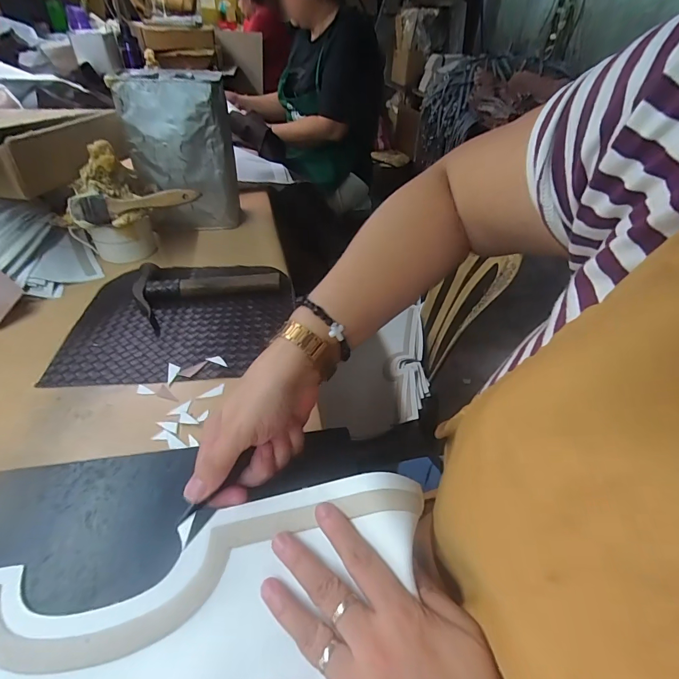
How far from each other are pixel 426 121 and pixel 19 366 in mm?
2404

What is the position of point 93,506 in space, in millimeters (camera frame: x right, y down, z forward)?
(-184, 125, 289)

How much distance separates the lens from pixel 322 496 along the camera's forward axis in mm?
267

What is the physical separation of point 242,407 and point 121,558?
0.430 feet

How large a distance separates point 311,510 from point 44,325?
1.367 feet

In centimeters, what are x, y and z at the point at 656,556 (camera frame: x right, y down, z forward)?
(10.9, 7.5, 13.3)

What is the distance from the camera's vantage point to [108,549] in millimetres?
268

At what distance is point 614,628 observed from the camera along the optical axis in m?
0.134

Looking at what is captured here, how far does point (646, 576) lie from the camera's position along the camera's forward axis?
0.133 m

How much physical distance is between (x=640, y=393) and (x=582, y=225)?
0.106 metres

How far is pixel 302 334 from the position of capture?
0.941ft

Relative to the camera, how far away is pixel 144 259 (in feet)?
1.985

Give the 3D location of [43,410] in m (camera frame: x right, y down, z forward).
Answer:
(-0.291, 0.070, 0.381)

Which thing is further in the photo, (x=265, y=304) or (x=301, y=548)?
(x=265, y=304)

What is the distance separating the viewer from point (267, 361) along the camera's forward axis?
278 mm

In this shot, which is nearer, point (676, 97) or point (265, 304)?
point (676, 97)

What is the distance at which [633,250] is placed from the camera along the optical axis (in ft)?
0.544

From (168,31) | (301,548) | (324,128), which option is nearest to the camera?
(301,548)

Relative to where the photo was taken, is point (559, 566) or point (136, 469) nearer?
point (559, 566)

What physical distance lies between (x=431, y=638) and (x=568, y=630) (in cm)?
8.3

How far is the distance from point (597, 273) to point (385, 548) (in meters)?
0.194

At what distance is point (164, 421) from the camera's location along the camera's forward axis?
0.375 metres

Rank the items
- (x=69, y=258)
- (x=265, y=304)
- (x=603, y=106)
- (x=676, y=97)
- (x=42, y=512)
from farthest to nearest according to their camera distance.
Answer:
(x=69, y=258) → (x=265, y=304) → (x=42, y=512) → (x=603, y=106) → (x=676, y=97)
